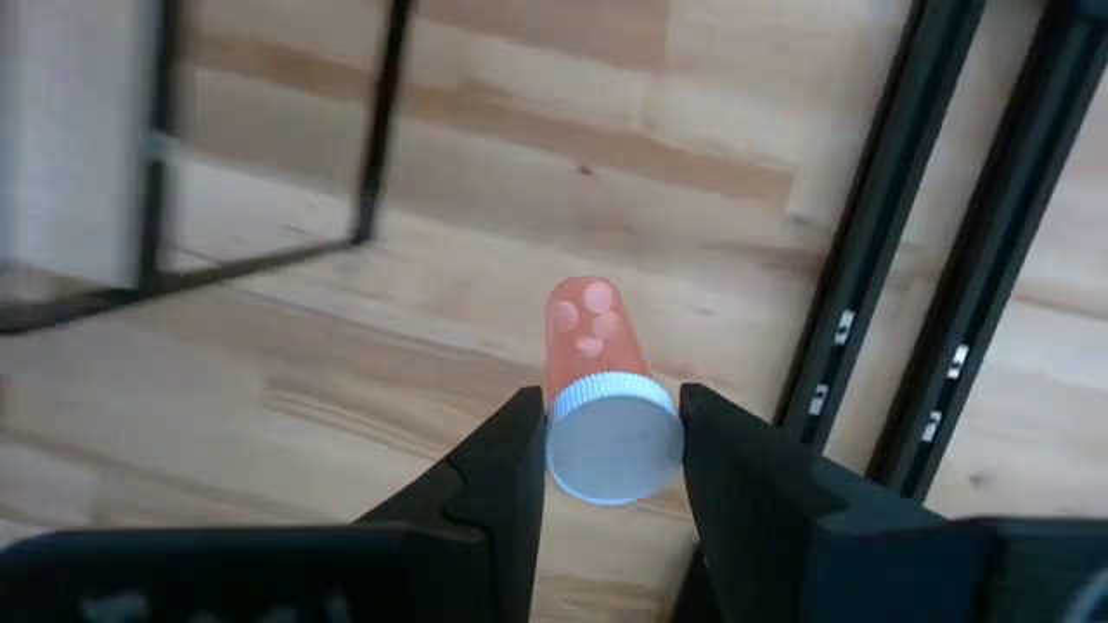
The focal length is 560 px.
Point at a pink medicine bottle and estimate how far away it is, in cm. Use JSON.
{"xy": [617, 433], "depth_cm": 9.9}
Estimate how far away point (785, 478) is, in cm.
6.8
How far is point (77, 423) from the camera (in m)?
0.297
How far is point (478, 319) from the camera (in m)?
0.282
